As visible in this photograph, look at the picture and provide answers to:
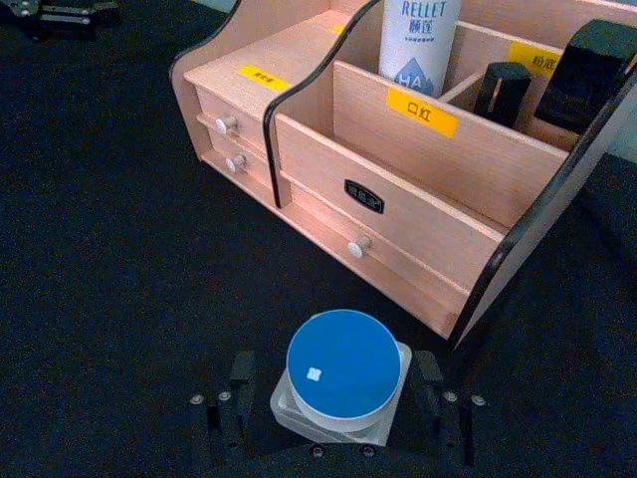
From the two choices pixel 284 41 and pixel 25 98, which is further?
pixel 25 98

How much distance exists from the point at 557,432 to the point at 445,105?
19.0 centimetres

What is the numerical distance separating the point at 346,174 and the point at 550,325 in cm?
16.0

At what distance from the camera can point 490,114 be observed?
226 millimetres

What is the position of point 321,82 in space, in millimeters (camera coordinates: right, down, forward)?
(4, -109, 270)

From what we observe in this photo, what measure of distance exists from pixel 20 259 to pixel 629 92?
404 millimetres

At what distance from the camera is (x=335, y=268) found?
0.28 m

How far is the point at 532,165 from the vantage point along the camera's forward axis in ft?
0.67

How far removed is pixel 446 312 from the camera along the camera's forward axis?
0.810ft

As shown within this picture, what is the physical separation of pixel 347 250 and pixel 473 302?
0.358 ft

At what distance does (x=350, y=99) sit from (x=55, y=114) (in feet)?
1.18

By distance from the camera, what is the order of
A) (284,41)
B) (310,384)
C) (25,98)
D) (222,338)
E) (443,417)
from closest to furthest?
(443,417), (310,384), (222,338), (284,41), (25,98)

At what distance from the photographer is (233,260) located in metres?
0.29

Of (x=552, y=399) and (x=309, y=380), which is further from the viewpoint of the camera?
(x=552, y=399)

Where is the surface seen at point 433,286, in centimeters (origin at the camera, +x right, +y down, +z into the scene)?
(7.3, 2.9, 24.2)

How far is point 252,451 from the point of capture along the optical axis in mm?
208

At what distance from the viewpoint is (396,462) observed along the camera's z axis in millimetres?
100

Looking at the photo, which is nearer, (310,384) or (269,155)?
(310,384)

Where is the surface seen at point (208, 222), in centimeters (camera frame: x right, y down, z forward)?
(-8.8, -1.4, 31.9)

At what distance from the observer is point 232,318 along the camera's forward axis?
0.26 meters

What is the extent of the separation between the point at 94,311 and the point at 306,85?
213 millimetres

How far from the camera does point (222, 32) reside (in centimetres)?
31.6

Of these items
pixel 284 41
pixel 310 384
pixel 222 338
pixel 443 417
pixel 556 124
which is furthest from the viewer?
pixel 284 41
